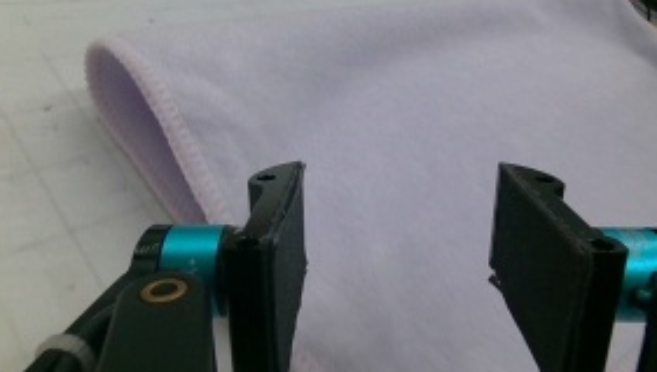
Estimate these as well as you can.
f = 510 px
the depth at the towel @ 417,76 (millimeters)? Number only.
230
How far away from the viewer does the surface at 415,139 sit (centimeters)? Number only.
20
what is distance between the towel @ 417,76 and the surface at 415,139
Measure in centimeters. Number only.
4
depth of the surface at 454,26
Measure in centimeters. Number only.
26
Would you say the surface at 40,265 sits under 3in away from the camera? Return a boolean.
False
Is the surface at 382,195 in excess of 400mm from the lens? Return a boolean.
False
